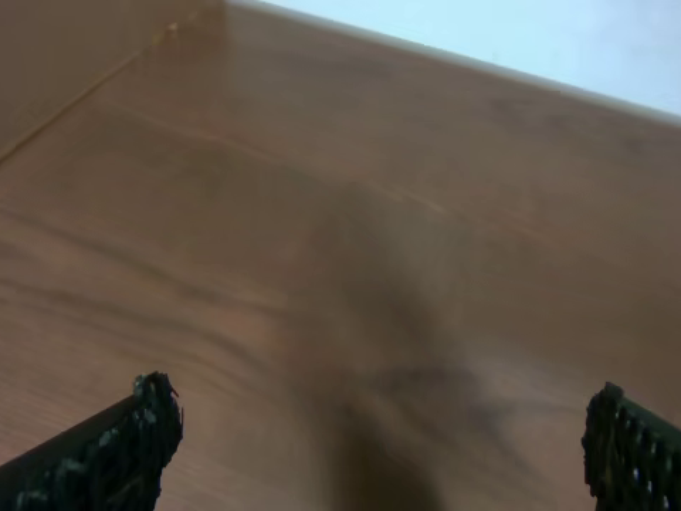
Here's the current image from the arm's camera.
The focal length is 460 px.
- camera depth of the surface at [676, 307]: 0.463 meters
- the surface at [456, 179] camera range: 0.573 meters
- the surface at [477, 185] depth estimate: 0.567 meters
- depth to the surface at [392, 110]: 0.652 meters
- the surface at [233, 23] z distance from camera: 0.779 meters
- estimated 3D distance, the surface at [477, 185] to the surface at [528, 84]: 0.254 meters
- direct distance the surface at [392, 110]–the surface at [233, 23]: 0.332 meters
